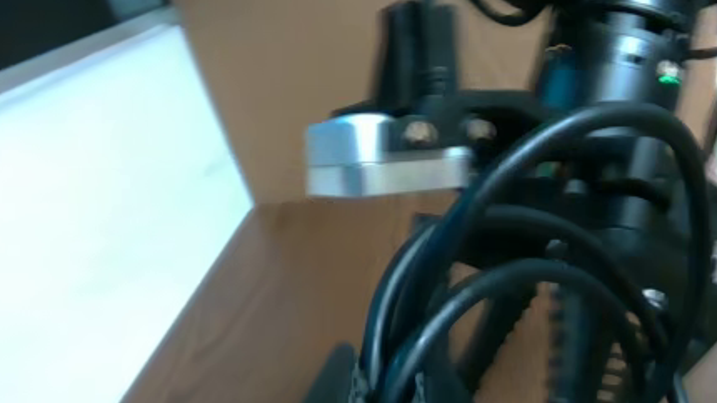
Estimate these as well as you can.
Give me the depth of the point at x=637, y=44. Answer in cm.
17.2

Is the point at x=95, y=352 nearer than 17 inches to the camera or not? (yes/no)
no

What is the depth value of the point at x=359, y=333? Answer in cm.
66.4

